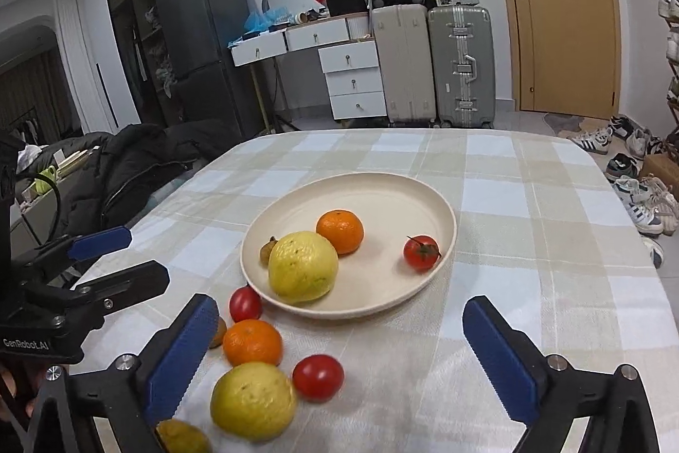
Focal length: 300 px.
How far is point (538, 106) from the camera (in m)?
2.30
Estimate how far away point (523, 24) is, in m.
1.90
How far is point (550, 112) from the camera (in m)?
2.26
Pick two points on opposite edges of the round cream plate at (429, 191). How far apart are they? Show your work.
Physical size ≈ 20.3 cm
Opposite edges: (243, 275), (455, 217)
Size in the image = √((455 − 243)² + (275 − 217)²) = 220 px
